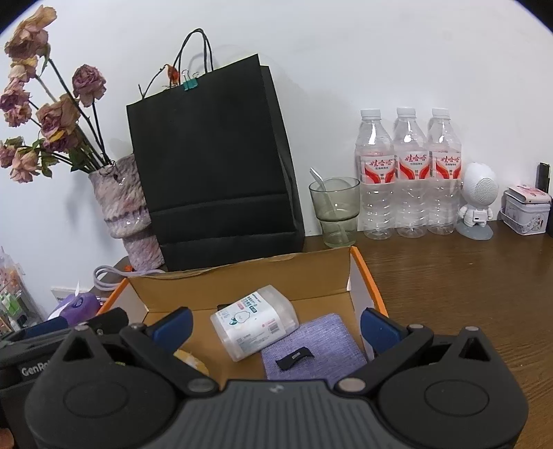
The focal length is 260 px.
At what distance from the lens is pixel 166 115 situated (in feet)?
1.098

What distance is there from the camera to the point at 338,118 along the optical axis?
0.391 m

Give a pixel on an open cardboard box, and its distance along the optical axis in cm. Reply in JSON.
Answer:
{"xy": [242, 280], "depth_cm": 32.5}

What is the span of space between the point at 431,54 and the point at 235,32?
0.346m

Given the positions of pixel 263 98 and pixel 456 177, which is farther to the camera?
pixel 456 177

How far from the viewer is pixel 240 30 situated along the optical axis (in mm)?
327

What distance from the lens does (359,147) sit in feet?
1.232

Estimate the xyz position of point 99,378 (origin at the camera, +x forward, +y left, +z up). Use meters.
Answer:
(0.049, 0.047, -0.034)

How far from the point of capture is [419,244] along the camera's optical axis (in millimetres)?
399

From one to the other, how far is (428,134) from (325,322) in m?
0.351

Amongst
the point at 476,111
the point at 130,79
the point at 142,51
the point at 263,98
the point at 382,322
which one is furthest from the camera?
the point at 130,79

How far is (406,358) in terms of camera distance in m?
0.065

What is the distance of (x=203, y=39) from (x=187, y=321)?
0.471 m

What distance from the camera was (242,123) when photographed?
1.039 ft

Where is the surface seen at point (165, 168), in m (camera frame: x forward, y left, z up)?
(0.372, 0.181, 0.129)

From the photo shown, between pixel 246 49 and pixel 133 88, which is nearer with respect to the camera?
pixel 246 49

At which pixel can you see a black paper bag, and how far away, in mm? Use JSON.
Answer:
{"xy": [214, 166], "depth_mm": 359}

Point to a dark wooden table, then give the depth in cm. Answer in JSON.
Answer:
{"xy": [449, 276], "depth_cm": 30.9}

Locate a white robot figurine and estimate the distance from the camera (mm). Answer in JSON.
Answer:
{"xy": [479, 200], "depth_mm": 344}

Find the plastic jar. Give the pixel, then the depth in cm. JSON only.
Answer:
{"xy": [254, 321], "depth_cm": 25.3}

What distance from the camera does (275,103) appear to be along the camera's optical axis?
33.4 centimetres

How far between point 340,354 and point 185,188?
32.6 centimetres

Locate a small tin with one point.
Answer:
(527,211)
